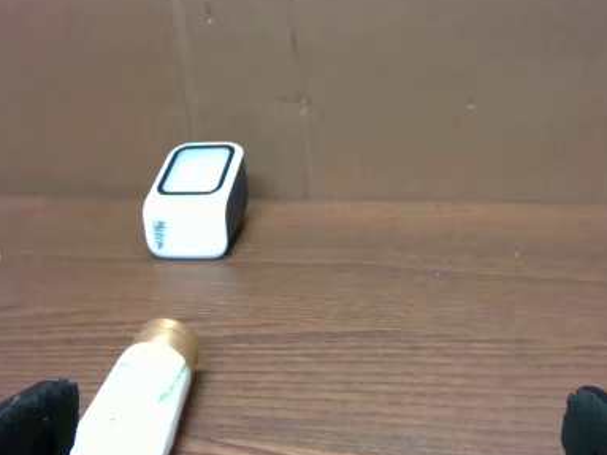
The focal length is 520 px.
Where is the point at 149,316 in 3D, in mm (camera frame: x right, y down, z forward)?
(-135, 78, 458)

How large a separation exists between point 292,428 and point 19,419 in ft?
0.883

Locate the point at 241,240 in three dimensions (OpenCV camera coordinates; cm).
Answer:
(-6.8, 1.4, 57.7)

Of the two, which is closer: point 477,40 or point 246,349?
point 246,349

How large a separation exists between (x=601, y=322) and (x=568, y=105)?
261 mm

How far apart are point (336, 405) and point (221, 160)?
320mm

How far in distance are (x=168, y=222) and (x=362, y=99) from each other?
0.261 metres

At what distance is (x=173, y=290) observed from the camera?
0.494m

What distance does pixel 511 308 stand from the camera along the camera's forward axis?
42.2 centimetres

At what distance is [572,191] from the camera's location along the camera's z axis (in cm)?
58.3

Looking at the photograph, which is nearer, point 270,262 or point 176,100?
point 270,262

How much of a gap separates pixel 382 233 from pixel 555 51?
0.263m

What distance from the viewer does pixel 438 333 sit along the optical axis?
15.76 inches

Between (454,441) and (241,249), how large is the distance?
1.025 ft

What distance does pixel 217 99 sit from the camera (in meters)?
0.644

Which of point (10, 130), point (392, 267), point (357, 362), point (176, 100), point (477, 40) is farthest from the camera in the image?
point (10, 130)

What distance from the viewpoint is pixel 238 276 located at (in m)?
0.505

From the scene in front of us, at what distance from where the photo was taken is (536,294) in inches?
17.21

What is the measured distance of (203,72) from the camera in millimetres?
632

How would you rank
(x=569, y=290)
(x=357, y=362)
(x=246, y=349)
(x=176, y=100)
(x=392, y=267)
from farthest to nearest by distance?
(x=176, y=100), (x=392, y=267), (x=569, y=290), (x=246, y=349), (x=357, y=362)

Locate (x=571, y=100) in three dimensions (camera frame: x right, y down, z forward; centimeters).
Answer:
(28.9, -13.7, 54.2)

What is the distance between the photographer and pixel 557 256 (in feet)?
1.599
